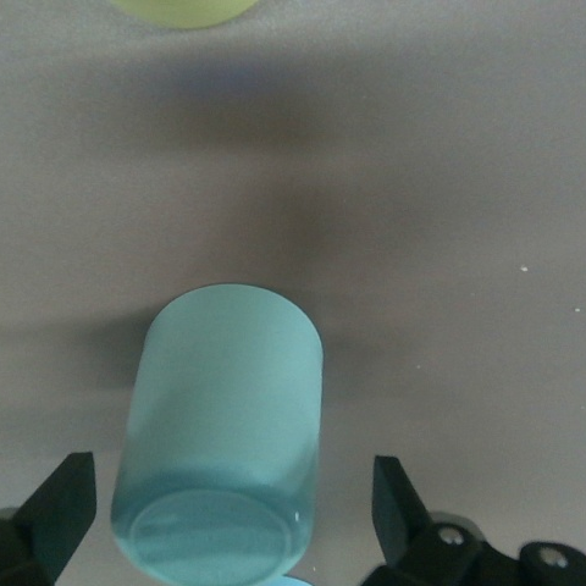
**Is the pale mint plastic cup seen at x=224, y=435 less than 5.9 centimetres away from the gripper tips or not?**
yep

